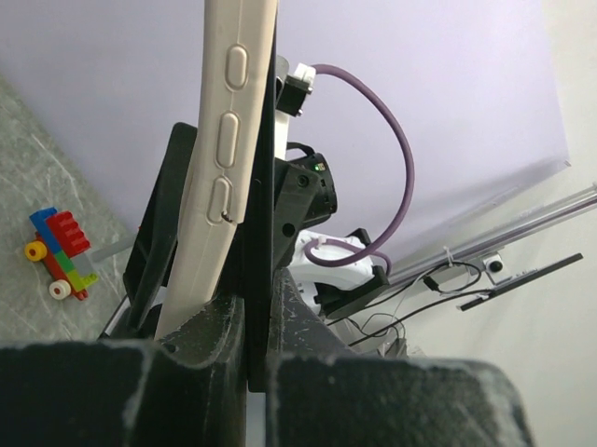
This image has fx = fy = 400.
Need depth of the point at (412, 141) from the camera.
Roughly 812 millimeters from the viewpoint.
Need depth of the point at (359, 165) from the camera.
Roughly 823 millimeters from the viewpoint.
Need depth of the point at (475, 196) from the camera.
Roughly 888 millimeters from the viewpoint.
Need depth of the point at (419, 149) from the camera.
Roughly 822 millimeters from the viewpoint.
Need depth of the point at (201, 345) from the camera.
Roughly 75 millimeters from the viewpoint.
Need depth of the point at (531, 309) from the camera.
Roughly 1146 millimeters from the viewpoint.
